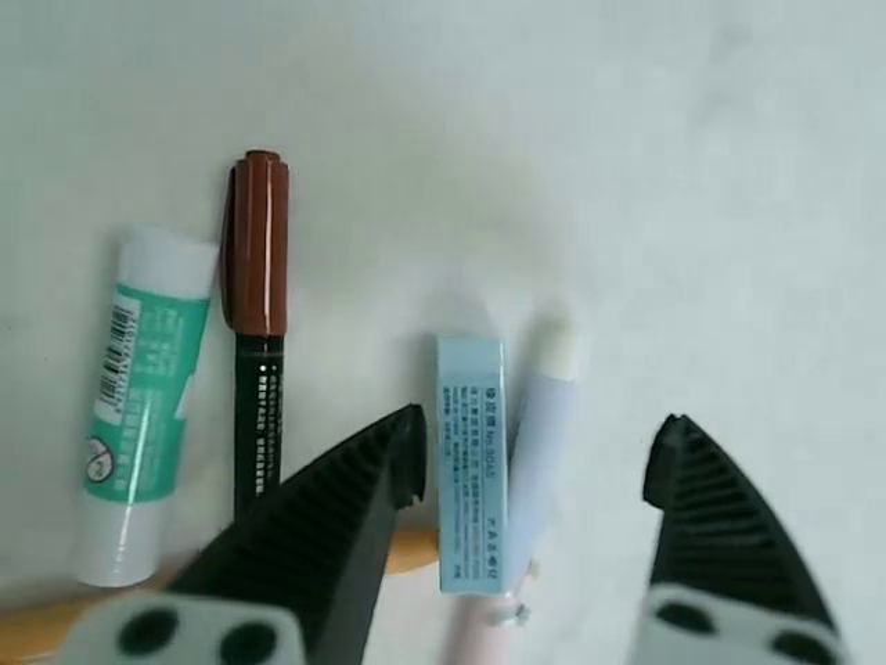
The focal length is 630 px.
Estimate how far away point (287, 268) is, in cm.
15.0
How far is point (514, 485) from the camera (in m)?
0.177
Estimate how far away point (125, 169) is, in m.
0.149
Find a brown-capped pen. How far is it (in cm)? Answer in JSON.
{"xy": [255, 319], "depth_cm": 14.3}
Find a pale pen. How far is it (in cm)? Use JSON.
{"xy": [543, 402], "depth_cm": 17.4}
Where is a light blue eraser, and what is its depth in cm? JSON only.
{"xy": [471, 459], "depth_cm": 14.9}
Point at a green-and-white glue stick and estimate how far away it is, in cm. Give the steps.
Pixel: (140, 402)
Endpoints: (111, 586), (172, 232)
Span in the image = √((172 − 111)² + (586 − 232)²) = 359 px
Real span ≈ 8.4 cm
Distance from the camera = focal length × real span ÷ span in the image = 630 × 8.4 ÷ 359 = 14.7 cm
